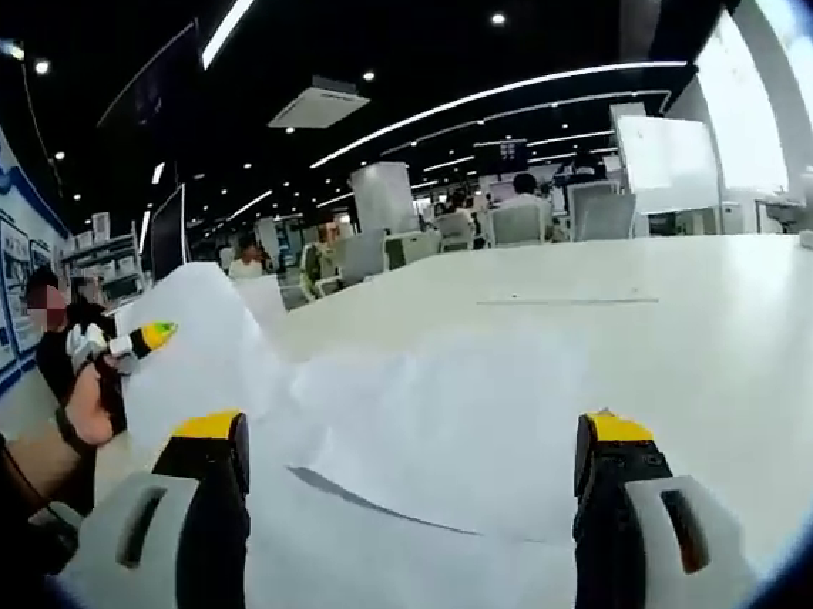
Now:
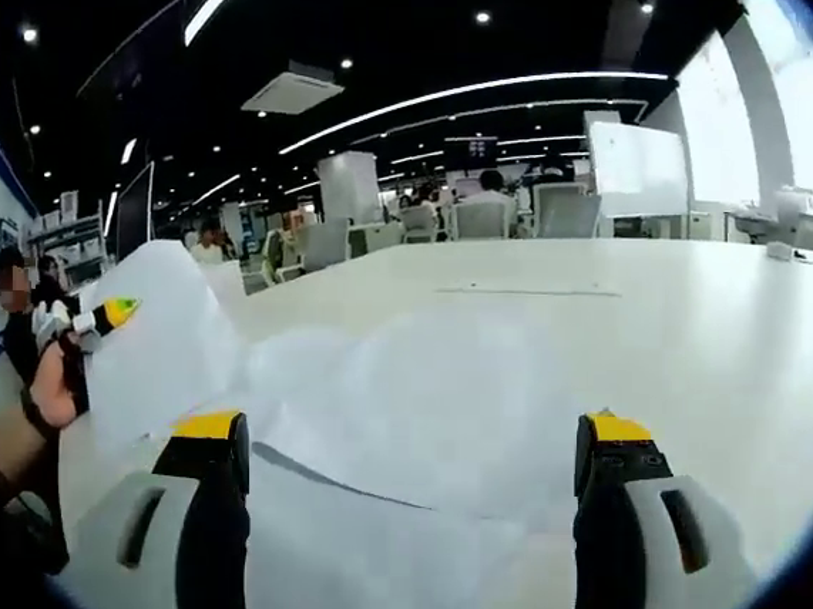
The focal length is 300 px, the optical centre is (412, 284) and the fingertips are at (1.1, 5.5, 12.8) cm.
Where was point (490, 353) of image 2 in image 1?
[532, 369]
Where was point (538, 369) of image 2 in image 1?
[579, 383]
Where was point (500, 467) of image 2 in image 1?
[539, 489]
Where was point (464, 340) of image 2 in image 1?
[506, 356]
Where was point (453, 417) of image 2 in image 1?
[494, 438]
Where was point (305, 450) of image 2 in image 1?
[347, 474]
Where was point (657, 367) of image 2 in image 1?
[694, 376]
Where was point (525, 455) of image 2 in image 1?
[564, 476]
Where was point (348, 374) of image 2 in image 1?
[387, 394]
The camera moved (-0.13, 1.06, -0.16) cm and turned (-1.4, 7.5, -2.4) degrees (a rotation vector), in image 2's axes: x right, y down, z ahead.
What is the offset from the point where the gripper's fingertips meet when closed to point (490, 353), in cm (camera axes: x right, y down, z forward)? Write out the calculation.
In image 1: (532, 369)
Lens distortion: small
Without the rotation = (532, 369) rotated by (1.4, -7.5, 2.4) degrees = (485, 362)
Shift in y = 362 - 353 = 9 px, too small to triangulate
Estimated depth: about 26.3 cm
Right of the camera: about 7.2 cm
Down from the camera: about 6.3 cm
From the fingertips = (right, down, depth) - fingertips = (7.2, 6.3, 26.3) - (1.1, 5.5, 12.8) = (6.1, 0.8, 13.5) cm
Between the fingers? no
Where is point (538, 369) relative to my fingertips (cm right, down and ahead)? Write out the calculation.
In image 1: (579, 383)
Lens distortion: too large to triangulate
Estimated depth: about 22.4 cm
Right of the camera: about 10.4 cm
Down from the camera: about 7.0 cm
From the fingertips = (right, down, depth) - fingertips = (10.4, 7.0, 22.4) - (1.1, 5.5, 12.8) = (9.3, 1.5, 9.6) cm
Between the fingers? no
